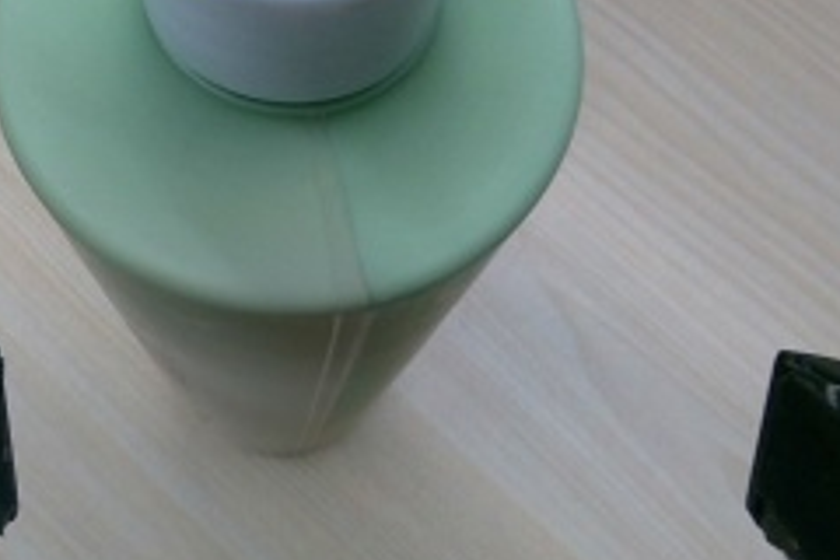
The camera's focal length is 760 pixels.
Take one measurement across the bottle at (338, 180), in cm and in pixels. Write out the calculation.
Physical span ≈ 6.6 cm
Opposite edges: (29, 180), (551, 180)
Apparent span = 551 - 29 = 522 px
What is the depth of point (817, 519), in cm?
8.0
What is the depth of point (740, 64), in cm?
31.6
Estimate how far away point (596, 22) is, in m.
0.318
